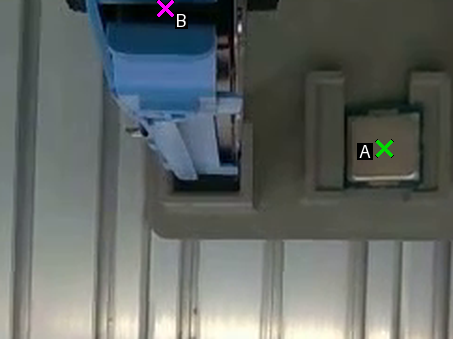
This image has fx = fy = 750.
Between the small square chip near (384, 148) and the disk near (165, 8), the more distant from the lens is the small square chip.
